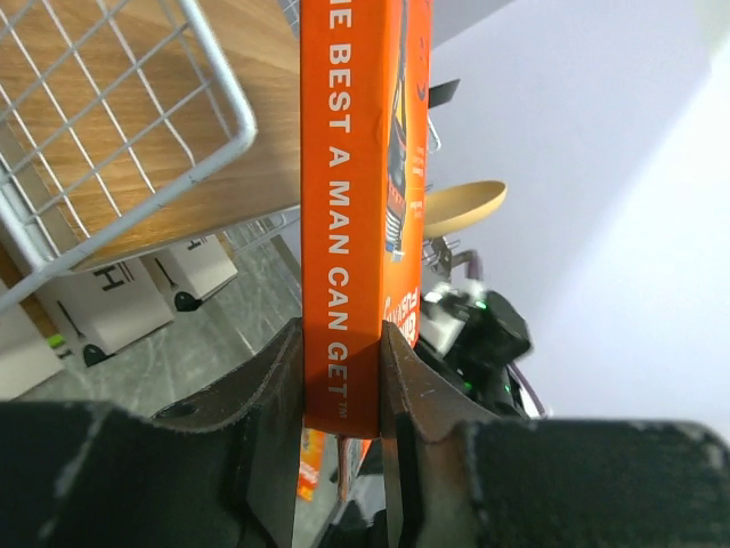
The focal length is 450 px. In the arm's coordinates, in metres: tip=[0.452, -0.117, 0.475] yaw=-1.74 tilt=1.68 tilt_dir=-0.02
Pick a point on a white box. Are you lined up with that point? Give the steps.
White box: pixel (188, 271)
Spot straight below the gripper: (345, 330)
Offset right in the image ≈ 0.012 m (measured in the arm's xy plane; from this camera angle, the point appears left of the landing spot)
Offset up in the image ≈ 0.160 m
Image right, in the arm's axes = (cos(yaw), sin(yaw)) = (cos(-1.74), sin(-1.74)) = (-0.168, -0.986)
Image up, in the arm's axes = (-sin(yaw), cos(yaw)) = (0.986, -0.168)
Move = offset right × image right + offset up × image up = 0.012 × (-0.168, -0.986) + 0.160 × (0.986, -0.168) = (0.156, -0.039) m
New position = tip + move = (0.452, -0.117) + (0.156, -0.039) = (0.608, -0.156) m
Length of the move = √(0.156² + (-0.039)²) = 0.161 m
Lined up (within 0.02 m)? 0.161 ≥ 0.02, so no
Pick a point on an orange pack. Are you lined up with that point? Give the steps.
Orange pack: pixel (366, 48)
Spot straight below the gripper: (345, 330)
Offset right in the image ≈ -0.063 m (measured in the arm's xy plane; from this camera angle, the point appears right of the landing spot)
Offset up in the image ≈ 0.019 m
Image right, in the arm's axes = (cos(yaw), sin(yaw)) = (cos(-1.74), sin(-1.74)) = (-0.168, -0.986)
Image up, in the arm's axes = (-sin(yaw), cos(yaw)) = (0.986, -0.168)
Move = offset right × image right + offset up × image up = -0.063 × (-0.168, -0.986) + 0.019 × (0.986, -0.168) = (0.029, 0.059) m
New position = tip + move = (0.452, -0.117) + (0.029, 0.059) = (0.481, -0.058) m
Length of the move = √(0.029² + 0.059²) = 0.066 m
Lined up (within 0.02 m)? 0.066 ≥ 0.02, so no
